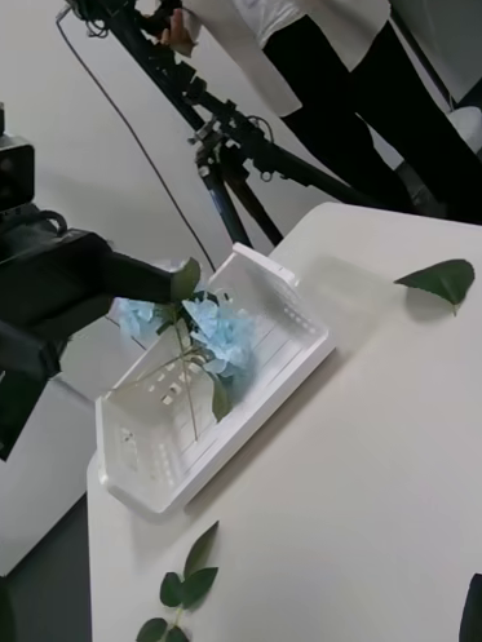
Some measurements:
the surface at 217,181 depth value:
1174mm
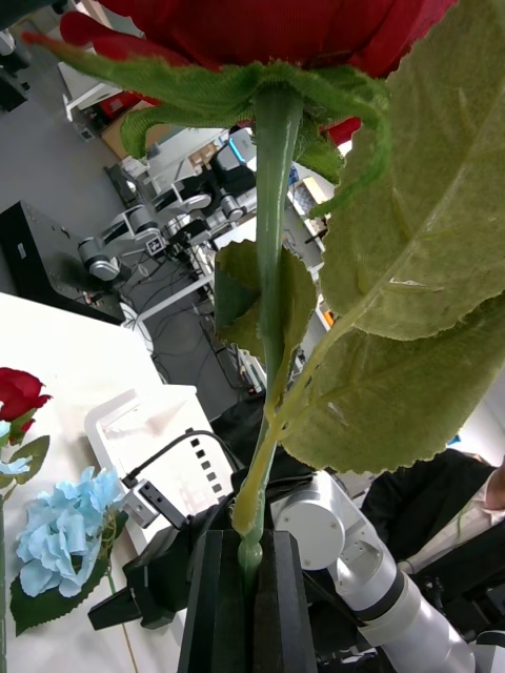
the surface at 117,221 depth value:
2278mm
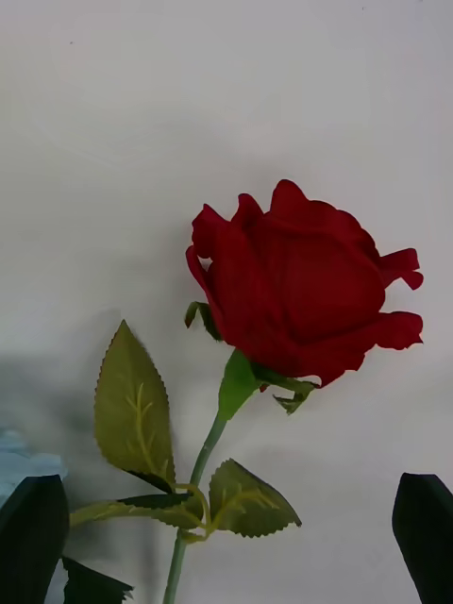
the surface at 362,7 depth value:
168mm
